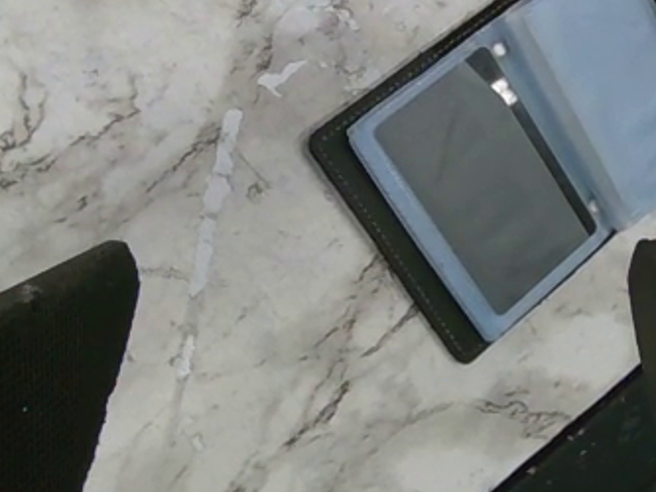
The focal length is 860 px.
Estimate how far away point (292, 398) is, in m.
0.296
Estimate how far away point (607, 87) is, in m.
0.325
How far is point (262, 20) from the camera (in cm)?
28.9
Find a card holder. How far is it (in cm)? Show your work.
Pixel: (534, 132)
Opposite edges: (477, 14), (629, 223)
Apparent size = sqrt((629 - 477)**2 + (223 - 14)**2) = 258 px
Real size ~ 9.9 cm
Distance from the camera = focal length * real size / apparent size = 860 * 9.9 / 258 = 33.0 cm
